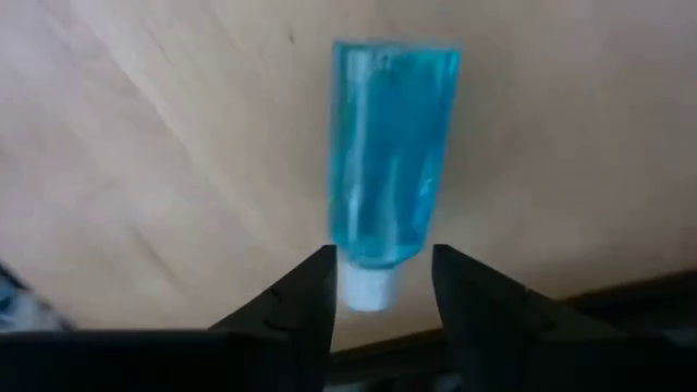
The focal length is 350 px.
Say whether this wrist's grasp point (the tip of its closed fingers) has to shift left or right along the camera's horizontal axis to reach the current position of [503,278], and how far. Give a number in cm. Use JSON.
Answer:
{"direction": "right", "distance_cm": 2.5}

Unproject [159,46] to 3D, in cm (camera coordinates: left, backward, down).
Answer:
(7.0, -12.8, -5.6)

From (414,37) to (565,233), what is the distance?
0.09m

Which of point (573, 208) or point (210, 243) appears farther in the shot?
point (210, 243)

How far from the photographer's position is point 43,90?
152 millimetres

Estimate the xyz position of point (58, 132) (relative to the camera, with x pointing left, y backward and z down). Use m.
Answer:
(0.135, -0.162, -0.031)

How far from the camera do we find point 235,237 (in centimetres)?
16.5

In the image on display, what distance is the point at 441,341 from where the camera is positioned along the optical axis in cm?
16.0

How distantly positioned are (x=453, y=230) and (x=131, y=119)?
14.0 cm

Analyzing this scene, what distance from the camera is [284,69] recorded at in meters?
0.12

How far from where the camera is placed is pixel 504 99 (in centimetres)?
10.8

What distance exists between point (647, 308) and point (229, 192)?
167 millimetres

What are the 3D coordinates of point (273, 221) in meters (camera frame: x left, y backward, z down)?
(0.033, -0.154, 0.010)

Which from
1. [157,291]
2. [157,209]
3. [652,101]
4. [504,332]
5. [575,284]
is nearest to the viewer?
[504,332]

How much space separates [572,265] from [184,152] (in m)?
0.16

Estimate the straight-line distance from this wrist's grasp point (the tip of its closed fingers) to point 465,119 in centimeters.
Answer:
5.2

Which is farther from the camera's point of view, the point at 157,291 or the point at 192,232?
the point at 157,291

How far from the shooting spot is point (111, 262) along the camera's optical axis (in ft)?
0.65

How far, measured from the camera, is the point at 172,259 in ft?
0.60

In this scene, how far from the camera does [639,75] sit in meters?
0.10

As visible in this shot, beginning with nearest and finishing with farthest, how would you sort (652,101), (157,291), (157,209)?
(652,101)
(157,209)
(157,291)

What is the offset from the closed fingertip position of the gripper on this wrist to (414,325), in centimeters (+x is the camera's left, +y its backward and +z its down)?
(-1.9, -5.4, 4.0)

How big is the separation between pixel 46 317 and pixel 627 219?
33.1cm

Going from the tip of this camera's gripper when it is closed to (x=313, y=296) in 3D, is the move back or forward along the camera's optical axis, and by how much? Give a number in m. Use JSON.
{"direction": "back", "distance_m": 0.038}

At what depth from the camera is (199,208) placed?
0.531ft
